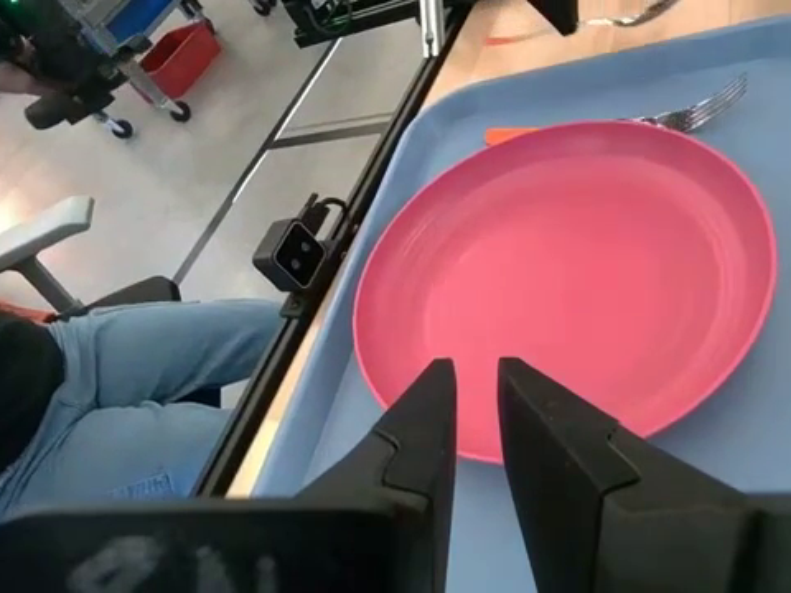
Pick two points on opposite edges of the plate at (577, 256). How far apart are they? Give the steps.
Actual span ≈ 24.1 cm
Edges: (355, 325), (775, 250)
Span in pixels = √((775 - 355)² + (325 - 250)²) = 427 px
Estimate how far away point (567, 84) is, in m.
0.46
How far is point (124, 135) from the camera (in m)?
3.53
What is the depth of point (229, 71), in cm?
345.8
